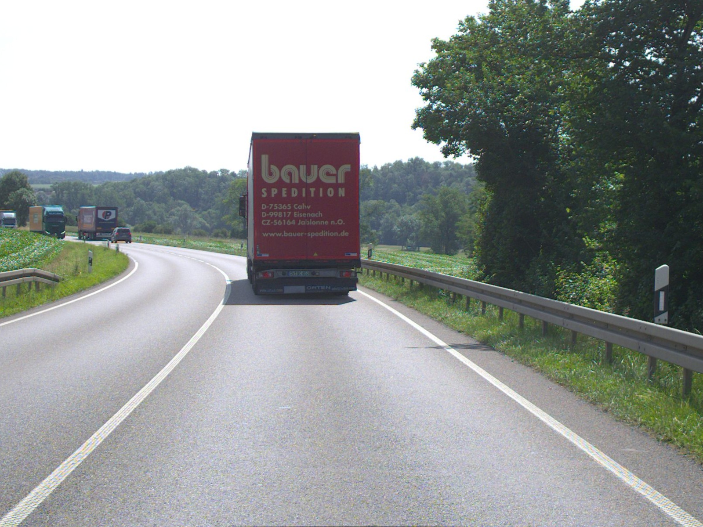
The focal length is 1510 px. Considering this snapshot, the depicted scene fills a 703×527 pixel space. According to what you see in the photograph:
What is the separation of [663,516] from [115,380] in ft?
28.0

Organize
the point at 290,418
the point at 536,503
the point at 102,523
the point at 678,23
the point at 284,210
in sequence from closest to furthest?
the point at 102,523 < the point at 536,503 < the point at 290,418 < the point at 678,23 < the point at 284,210

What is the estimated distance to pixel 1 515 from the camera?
27.0 ft

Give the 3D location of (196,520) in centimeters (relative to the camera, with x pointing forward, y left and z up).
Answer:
(809, 83, -137)

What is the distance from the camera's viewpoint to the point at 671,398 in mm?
12998

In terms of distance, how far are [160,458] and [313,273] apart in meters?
24.8

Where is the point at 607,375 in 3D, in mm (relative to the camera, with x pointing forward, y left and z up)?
(15179, -2581, -1123)

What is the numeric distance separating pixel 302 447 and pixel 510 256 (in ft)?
88.9

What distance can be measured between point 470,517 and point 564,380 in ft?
26.0

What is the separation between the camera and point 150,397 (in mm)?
14149

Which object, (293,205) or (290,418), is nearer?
(290,418)

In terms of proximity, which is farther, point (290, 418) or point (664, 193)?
point (664, 193)

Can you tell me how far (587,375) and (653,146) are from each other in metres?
8.76

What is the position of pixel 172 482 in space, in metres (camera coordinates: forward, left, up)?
(9.26, 1.10, -1.34)

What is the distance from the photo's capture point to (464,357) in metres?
19.1

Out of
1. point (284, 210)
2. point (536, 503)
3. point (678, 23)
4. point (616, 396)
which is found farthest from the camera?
point (284, 210)

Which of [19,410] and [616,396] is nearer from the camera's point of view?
[19,410]

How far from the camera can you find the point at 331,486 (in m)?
9.18

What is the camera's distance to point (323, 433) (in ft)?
38.1

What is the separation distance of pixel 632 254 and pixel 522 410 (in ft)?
39.2

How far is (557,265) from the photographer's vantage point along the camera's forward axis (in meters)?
34.2

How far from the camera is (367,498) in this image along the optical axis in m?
8.70

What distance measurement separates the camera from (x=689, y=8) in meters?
23.0
